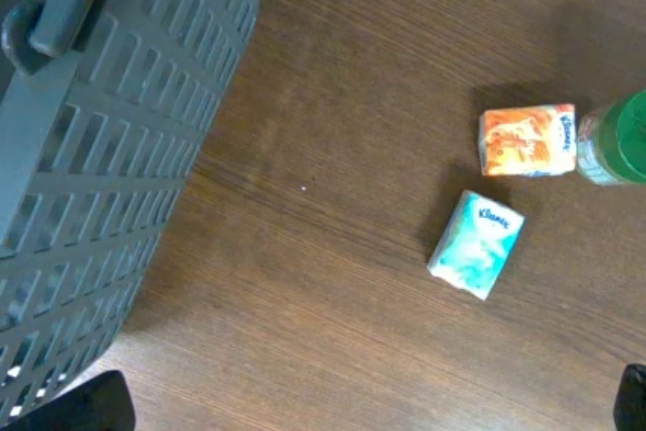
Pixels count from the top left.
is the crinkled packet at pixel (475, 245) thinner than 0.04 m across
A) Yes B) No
B
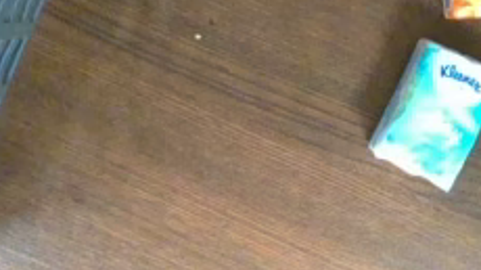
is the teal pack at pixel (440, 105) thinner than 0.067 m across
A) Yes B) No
A
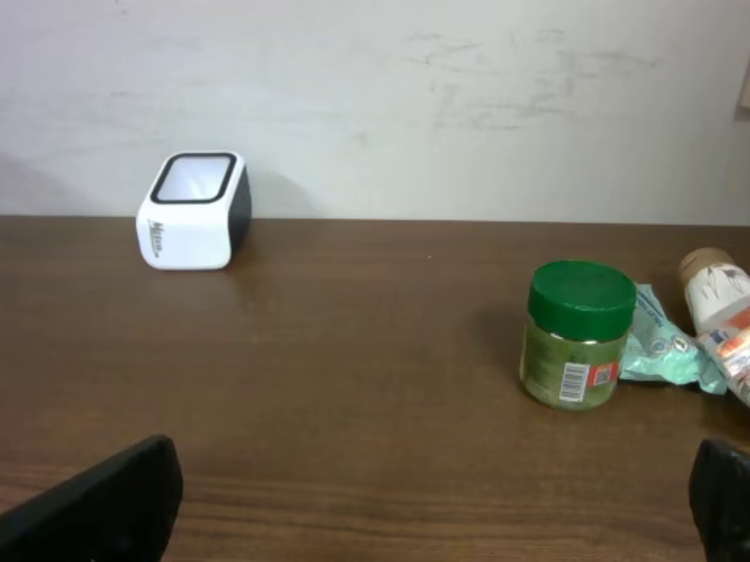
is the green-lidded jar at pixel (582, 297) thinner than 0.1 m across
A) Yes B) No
A
